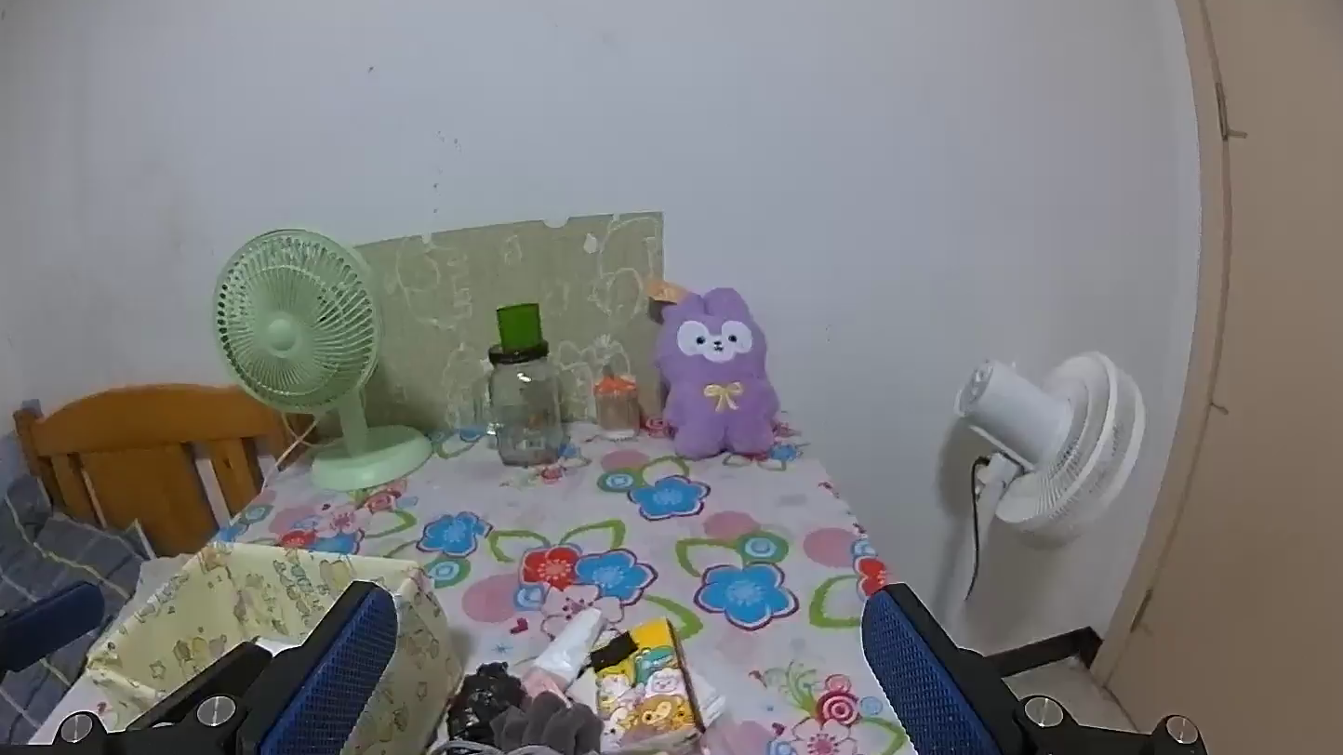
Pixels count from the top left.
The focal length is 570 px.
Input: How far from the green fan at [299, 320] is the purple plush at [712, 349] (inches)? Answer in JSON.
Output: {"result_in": 19}
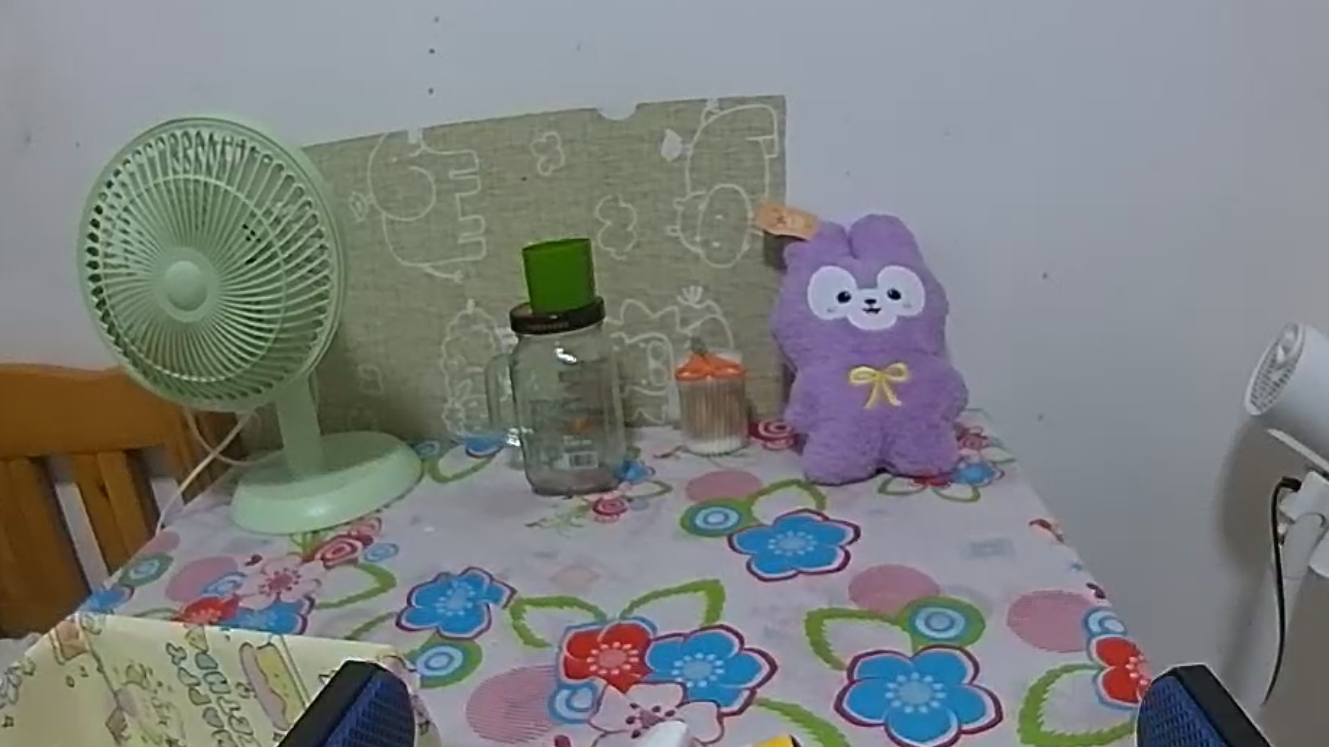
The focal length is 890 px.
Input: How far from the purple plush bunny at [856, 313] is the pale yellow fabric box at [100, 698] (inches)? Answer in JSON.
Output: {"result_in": 22}
